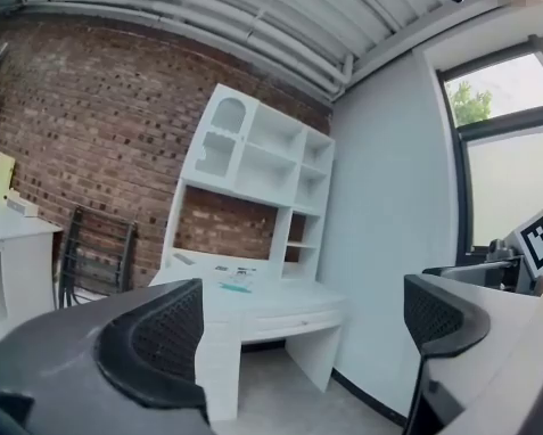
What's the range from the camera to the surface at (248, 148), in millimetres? I'd estimate 1104 millimetres.
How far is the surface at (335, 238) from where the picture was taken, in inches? Roughly 51.3 inches.
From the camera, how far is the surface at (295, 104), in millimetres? Approximately 1501 millimetres.
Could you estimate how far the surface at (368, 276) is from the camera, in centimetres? It's about 97.3 centimetres away.
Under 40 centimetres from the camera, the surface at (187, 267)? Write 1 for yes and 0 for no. 0
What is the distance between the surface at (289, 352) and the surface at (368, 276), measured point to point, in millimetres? They're about 955 millimetres apart.
